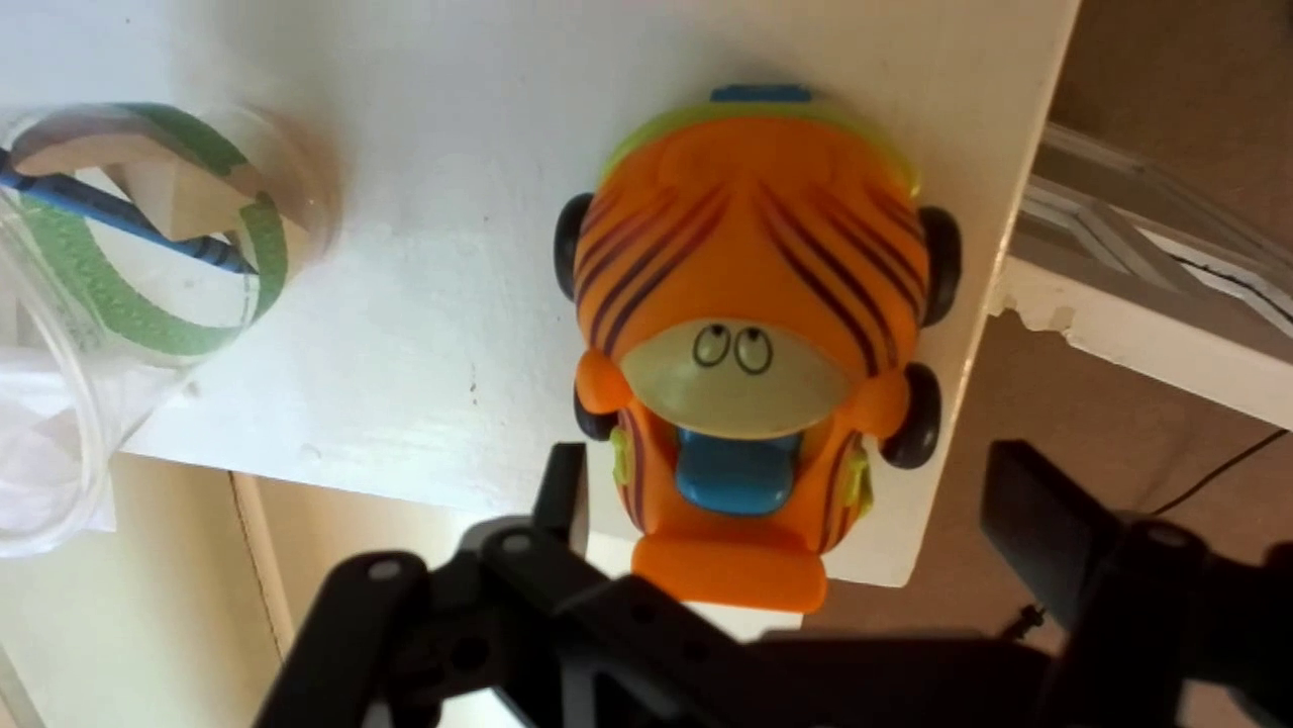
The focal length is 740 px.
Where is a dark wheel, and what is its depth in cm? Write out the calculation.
Position in the image: (909, 448)
Endpoints: (902, 467), (932, 372)
Size in the image = sqrt((932 - 902)^2 + (467 - 372)^2) = 100 px
Real size: about 2.7 cm
Distance from the camera = focal length * real size / size in the image = 740 * 2.7 / 100 = 20.0 cm
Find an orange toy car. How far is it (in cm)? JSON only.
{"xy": [761, 269], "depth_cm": 14.5}
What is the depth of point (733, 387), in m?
0.148
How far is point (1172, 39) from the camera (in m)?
1.053
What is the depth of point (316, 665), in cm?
8.9
